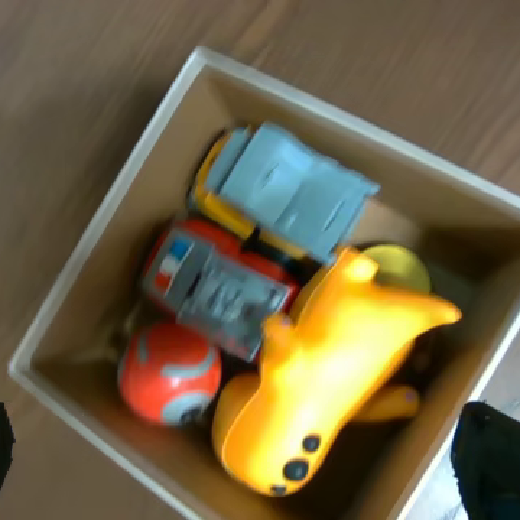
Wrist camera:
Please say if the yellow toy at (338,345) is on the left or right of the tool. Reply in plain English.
Hmm, right.

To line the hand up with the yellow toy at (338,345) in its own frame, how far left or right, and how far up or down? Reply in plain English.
Go 53 millimetres to the right and 58 millimetres down.

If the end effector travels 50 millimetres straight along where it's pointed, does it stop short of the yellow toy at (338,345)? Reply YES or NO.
YES

